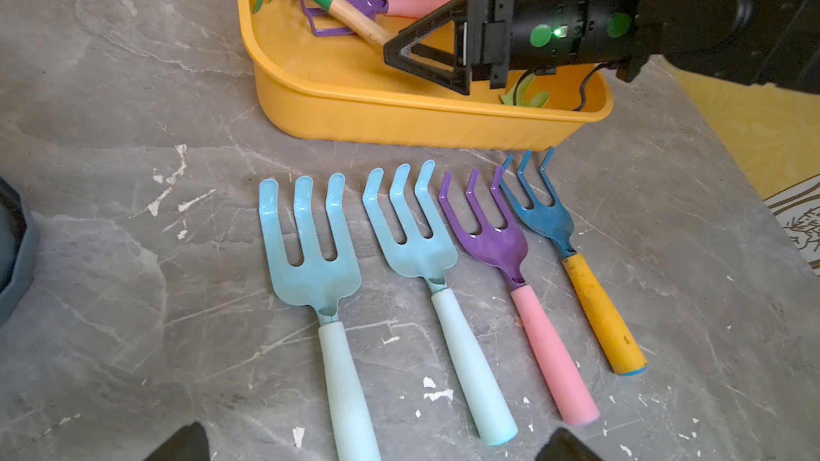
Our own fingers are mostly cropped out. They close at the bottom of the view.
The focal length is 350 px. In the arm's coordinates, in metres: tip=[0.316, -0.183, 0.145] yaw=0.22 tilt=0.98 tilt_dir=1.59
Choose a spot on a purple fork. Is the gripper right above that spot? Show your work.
Purple fork: pixel (497, 247)
Spot straight below the gripper: (301, 443)
Error right in the image ≈ 0.161 m
Error up in the image ≈ 0.146 m
Image right, in the arm's axes = (cos(yaw), sin(yaw)) = (cos(0.22), sin(0.22)) = (0.976, 0.218)
Image up, in the arm's axes = (-sin(yaw), cos(yaw)) = (-0.218, 0.976)
Move = error right × image right + error up × image up = 0.161 × (0.976, 0.218) + 0.146 × (-0.218, 0.976) = (0.125, 0.178) m
Target = tip + move = (0.316, -0.183) + (0.125, 0.178) = (0.441, -0.005) m
Distance to move = √(0.125² + 0.178²) = 0.218 m
Lined up (within 0.02 m)? 0.218 ≥ 0.02, so no
